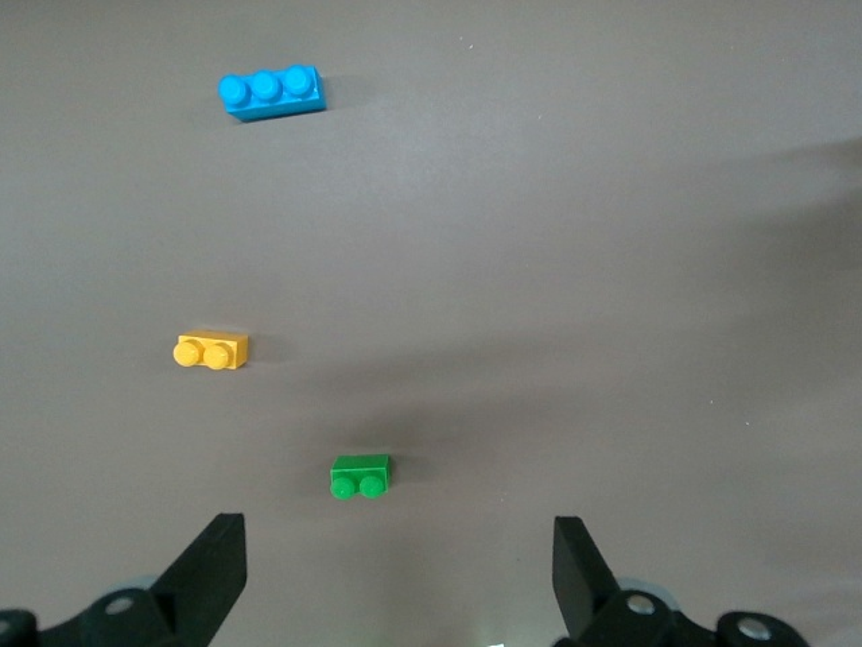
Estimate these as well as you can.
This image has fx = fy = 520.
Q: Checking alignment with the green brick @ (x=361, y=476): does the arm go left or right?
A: left
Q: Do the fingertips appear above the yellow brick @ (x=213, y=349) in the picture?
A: no
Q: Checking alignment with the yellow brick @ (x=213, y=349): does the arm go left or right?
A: left
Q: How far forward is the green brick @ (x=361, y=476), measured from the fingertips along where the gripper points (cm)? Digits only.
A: 41.2
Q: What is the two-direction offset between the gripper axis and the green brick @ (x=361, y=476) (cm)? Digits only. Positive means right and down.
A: -7.3, 14.0
